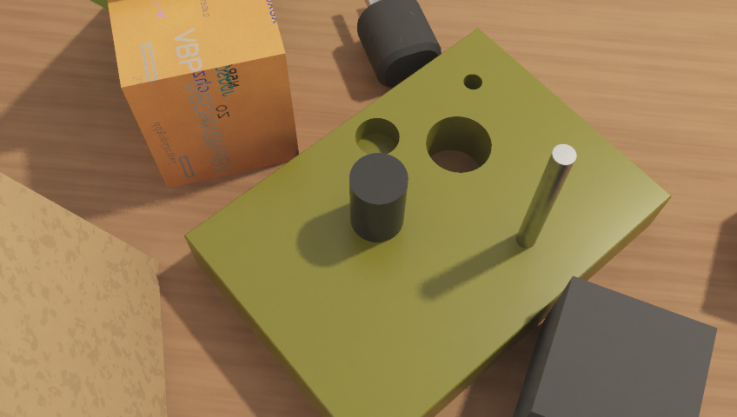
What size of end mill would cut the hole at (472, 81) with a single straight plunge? 0.3 inches
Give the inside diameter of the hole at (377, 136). 0.7 inches
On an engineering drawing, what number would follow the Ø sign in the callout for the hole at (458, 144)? 1.1 inches
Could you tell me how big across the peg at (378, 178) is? 0.8 inches
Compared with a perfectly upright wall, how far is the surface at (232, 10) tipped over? 90°
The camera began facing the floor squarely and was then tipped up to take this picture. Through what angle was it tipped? 27°
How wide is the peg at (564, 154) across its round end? 0.3 inches
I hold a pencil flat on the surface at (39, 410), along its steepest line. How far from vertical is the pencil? 20°
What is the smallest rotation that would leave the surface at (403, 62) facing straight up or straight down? 90°
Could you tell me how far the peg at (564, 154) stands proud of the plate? 2.5 inches
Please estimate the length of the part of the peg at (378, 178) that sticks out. 1.3 inches
